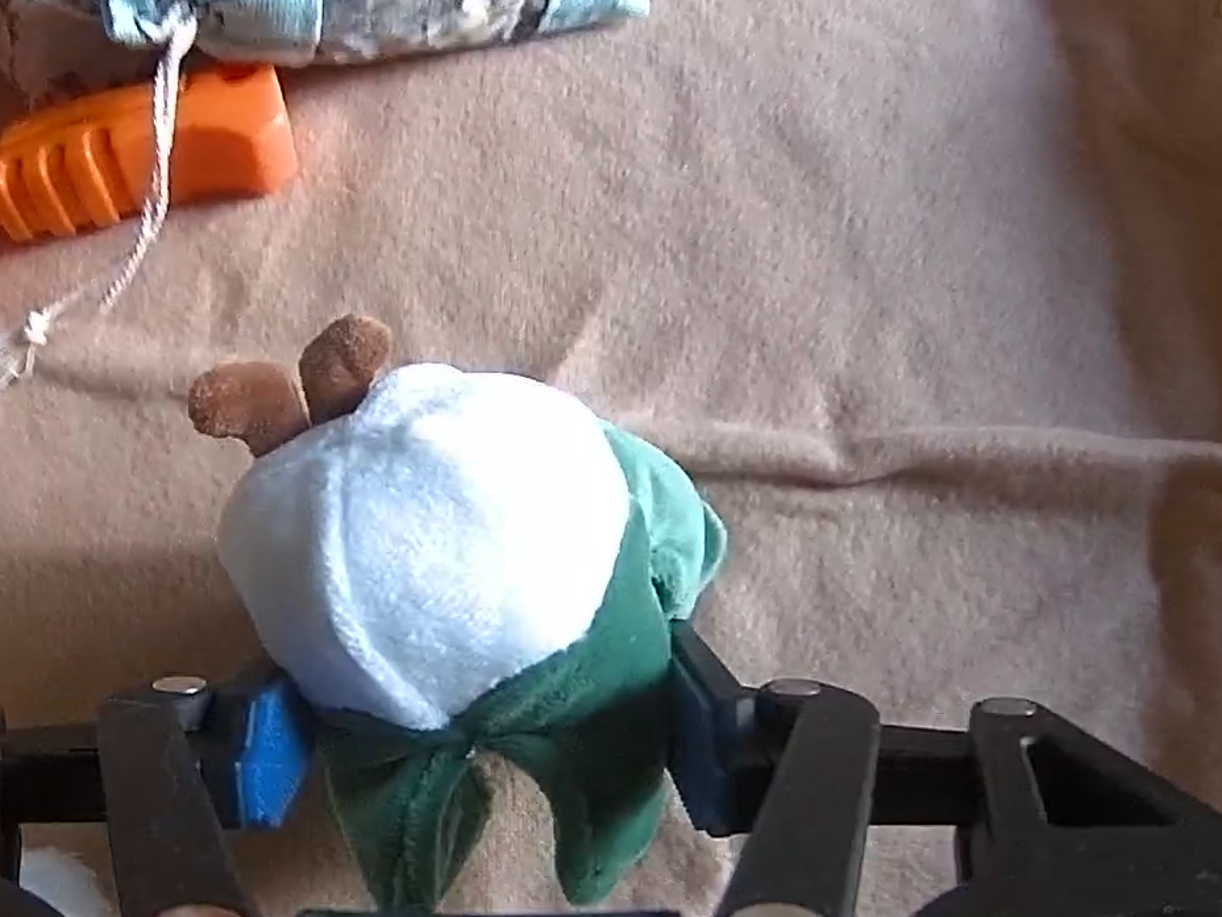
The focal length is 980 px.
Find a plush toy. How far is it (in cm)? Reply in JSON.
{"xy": [465, 561], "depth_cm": 10.4}
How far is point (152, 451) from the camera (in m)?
0.205
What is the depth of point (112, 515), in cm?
19.9
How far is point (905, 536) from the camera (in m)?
0.189
